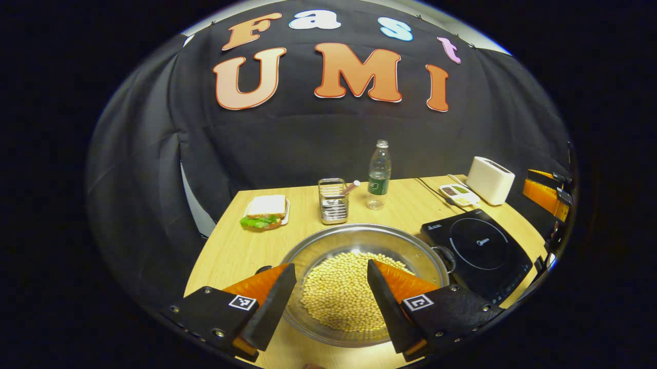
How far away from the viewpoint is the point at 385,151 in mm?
399

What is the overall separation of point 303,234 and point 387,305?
325 millimetres

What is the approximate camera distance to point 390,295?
7.7cm

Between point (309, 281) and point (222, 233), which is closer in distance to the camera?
point (309, 281)

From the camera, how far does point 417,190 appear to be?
55.1 centimetres

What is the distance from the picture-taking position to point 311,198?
1.757 ft

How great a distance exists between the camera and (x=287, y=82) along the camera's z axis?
0.49 meters

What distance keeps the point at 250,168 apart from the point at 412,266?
0.70 m

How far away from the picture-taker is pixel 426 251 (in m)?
0.23

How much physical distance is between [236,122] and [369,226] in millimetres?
646

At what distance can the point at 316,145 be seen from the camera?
64.0 centimetres

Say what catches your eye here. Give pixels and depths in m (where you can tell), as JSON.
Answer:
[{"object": "induction cooktop", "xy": [480, 251]}, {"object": "pot", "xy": [359, 287], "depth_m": 0.225}]

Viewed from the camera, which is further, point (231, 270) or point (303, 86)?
point (303, 86)

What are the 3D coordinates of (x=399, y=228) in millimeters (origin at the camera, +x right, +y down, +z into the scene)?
(180, 117, 375)

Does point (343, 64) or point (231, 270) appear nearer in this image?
point (231, 270)

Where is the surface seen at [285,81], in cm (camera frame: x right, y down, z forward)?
(-16.4, -46.1, 49.2)

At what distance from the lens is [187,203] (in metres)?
0.54

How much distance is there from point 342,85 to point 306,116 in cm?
19.9
